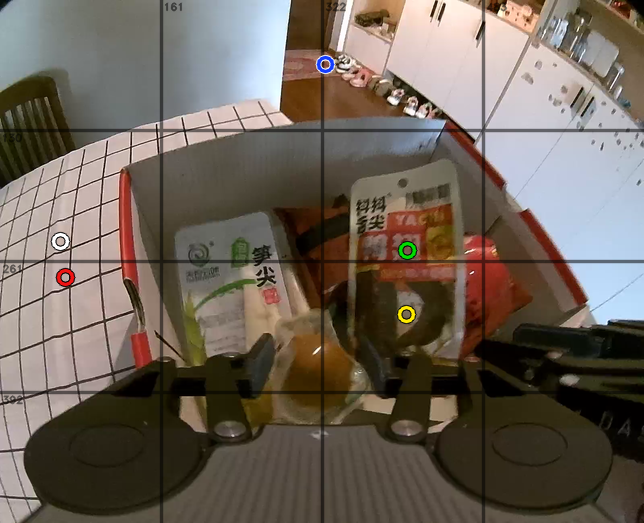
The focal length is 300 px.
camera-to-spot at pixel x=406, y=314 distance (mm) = 179
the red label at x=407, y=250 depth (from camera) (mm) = 189
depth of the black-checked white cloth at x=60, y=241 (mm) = 234
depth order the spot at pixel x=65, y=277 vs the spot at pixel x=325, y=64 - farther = spot at pixel x=325, y=64
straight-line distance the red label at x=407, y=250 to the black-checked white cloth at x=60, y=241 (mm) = 336
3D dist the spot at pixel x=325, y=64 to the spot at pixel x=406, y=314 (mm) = 2670
